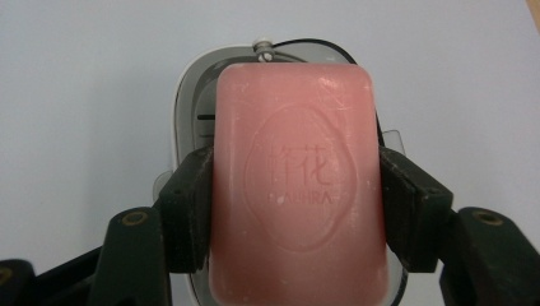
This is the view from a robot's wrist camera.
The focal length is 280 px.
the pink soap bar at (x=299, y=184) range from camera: 8 centimeters.
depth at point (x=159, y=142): 16 centimeters.
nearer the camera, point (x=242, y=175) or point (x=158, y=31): Point (x=242, y=175).
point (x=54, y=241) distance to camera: 14 centimeters.
